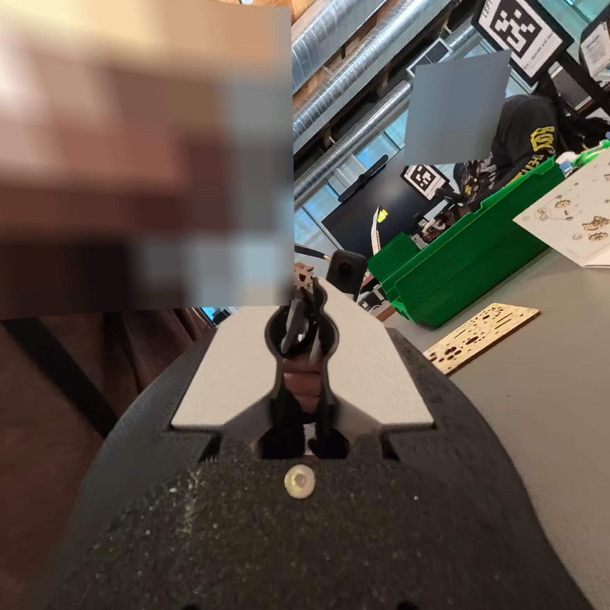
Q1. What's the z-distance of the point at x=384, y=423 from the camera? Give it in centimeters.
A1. Approximately 6.3 cm

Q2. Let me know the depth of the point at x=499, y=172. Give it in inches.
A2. Approximately 43.3 in

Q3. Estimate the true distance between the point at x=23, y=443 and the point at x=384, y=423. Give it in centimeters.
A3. Approximately 22.1 cm

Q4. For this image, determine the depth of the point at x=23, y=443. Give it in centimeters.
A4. Approximately 15.7 cm

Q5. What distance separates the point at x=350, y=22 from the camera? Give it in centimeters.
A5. Approximately 255.6 cm

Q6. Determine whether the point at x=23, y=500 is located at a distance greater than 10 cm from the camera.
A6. Yes

